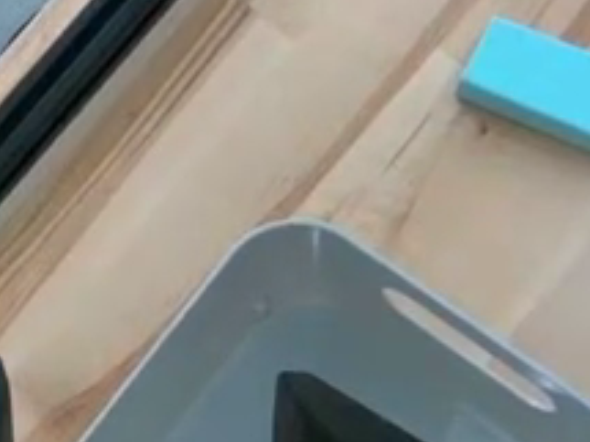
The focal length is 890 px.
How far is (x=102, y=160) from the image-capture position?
354 mm

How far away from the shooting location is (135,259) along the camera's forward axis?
343mm

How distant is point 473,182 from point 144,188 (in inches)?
4.90

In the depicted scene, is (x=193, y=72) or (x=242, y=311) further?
(x=193, y=72)

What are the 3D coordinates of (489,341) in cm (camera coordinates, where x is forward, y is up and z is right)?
(25.8, -3.4, 5.2)

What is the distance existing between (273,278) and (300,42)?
110 millimetres

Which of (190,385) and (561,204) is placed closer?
(190,385)

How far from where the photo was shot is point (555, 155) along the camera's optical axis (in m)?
0.351

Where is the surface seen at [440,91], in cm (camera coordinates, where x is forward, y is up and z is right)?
(35.9, 4.9, 5.3)

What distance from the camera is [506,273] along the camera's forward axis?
340 millimetres

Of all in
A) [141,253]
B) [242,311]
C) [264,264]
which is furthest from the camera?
[141,253]

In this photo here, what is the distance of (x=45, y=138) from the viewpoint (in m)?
0.354

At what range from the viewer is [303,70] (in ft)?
1.188

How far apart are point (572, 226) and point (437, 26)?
9.2 centimetres

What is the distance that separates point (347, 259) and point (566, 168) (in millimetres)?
115

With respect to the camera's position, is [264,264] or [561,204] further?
[561,204]

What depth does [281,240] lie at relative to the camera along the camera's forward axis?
0.887 ft

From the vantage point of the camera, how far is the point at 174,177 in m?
0.352

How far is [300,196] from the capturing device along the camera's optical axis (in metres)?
0.349

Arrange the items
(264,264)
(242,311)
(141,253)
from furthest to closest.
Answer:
(141,253)
(242,311)
(264,264)

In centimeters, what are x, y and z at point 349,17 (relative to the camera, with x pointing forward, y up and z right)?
(36.8, 8.0, 2.0)

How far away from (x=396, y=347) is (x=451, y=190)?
0.066 meters

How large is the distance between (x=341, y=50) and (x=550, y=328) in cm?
13.0
